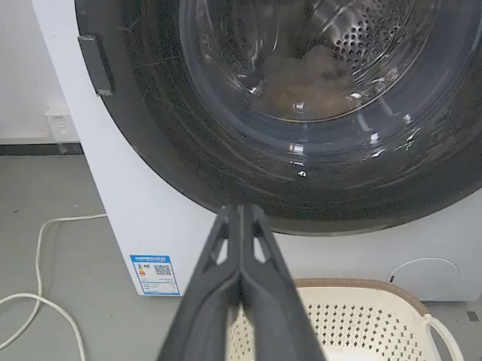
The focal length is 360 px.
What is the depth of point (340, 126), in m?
0.461
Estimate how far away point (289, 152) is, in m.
0.464
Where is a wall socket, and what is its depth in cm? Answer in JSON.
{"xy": [58, 117], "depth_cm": 102.8}
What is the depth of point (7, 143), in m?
1.109
